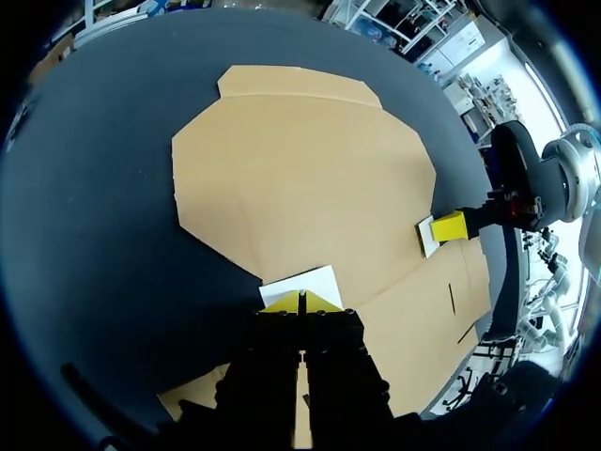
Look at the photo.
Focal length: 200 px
depth of pixel (216, 135)
A) 5.2 centimetres
B) 11.3 centimetres
B
Which has the larger distance to the camera, pixel (362, 98) or pixel (230, 246)?
A) pixel (230, 246)
B) pixel (362, 98)
B
What is the distance between the camera and pixel (251, 106)?
A) 12.8 centimetres
B) 24.4 centimetres
A
How far off is pixel (160, 229) from whoever took this picture?
A) 9.0 centimetres
B) 19.5 centimetres
A
